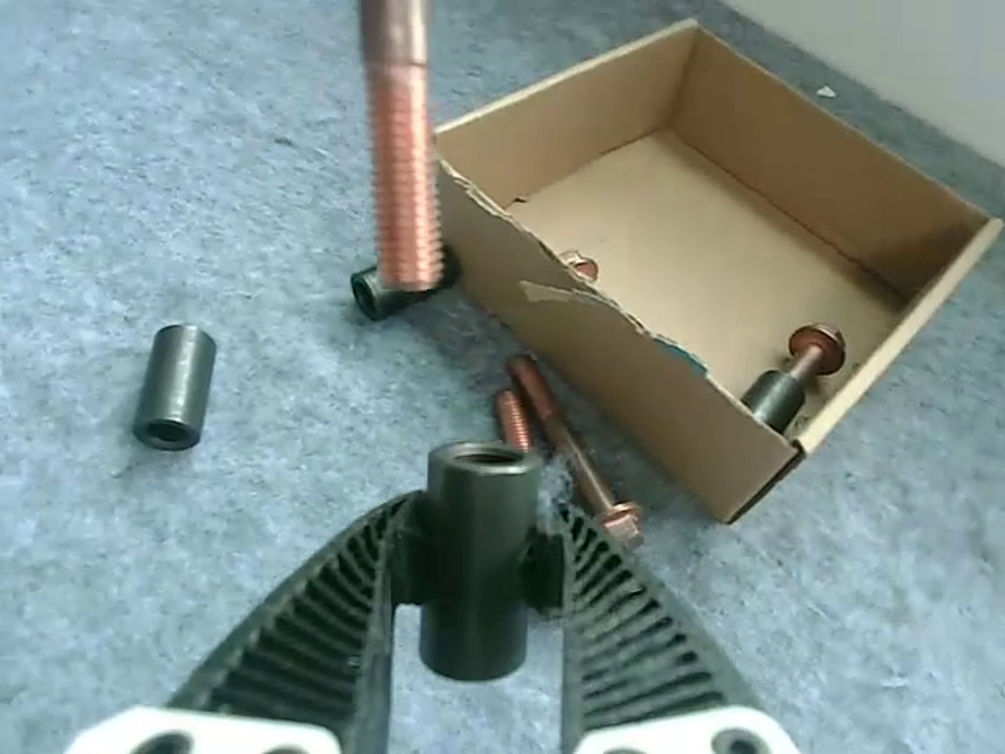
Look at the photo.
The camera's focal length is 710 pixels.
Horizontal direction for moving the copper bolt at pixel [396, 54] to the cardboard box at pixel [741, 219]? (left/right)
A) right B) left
A) right
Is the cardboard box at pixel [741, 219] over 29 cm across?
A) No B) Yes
A) No
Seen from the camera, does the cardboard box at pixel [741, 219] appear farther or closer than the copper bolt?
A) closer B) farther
B) farther
